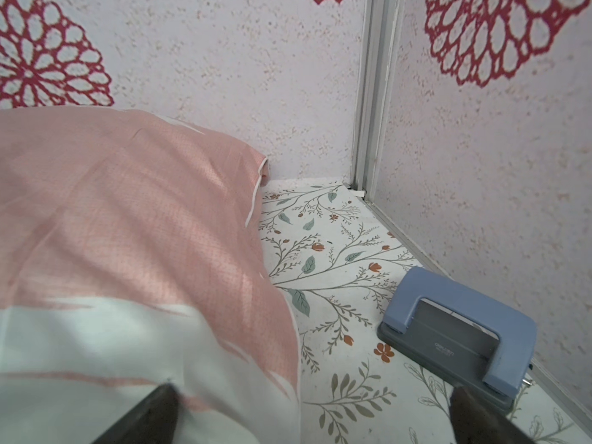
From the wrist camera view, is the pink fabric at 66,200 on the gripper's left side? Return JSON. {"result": true}
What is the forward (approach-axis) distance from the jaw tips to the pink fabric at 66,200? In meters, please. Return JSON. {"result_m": 0.075}
